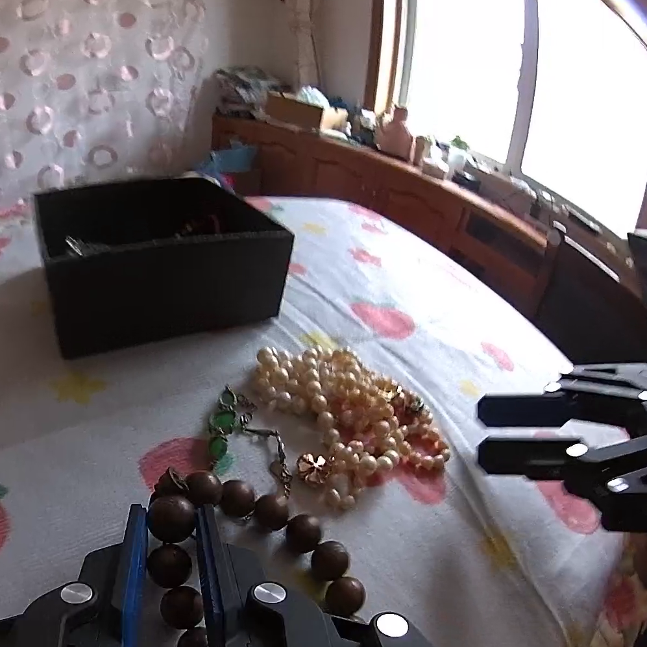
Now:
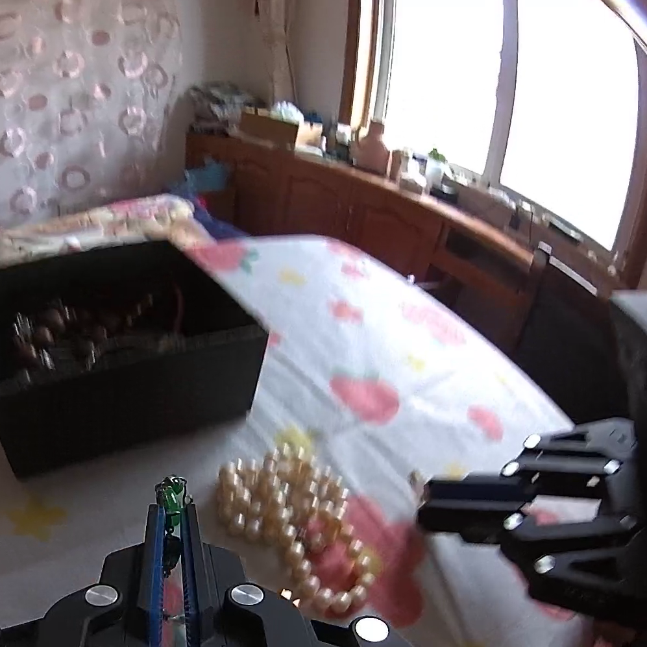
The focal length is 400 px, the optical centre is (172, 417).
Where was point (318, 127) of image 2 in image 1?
[343, 112]
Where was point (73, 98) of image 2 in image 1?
[101, 78]
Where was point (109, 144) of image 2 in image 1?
[137, 124]
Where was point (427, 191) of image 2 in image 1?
[449, 176]
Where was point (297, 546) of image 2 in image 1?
[328, 414]
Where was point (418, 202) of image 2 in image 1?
[441, 186]
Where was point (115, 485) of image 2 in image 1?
[155, 365]
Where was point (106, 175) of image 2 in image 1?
[133, 154]
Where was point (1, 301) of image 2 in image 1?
[52, 222]
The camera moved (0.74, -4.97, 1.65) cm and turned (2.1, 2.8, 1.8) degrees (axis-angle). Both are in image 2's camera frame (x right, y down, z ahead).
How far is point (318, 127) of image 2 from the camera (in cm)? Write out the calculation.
Match in image 1: (343, 112)
Lens distortion: too large to triangulate
Estimated depth ≈ 137.5 cm
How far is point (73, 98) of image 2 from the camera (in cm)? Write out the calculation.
Match in image 1: (101, 78)
Lens distortion: too large to triangulate
Estimated depth ≈ 142.4 cm
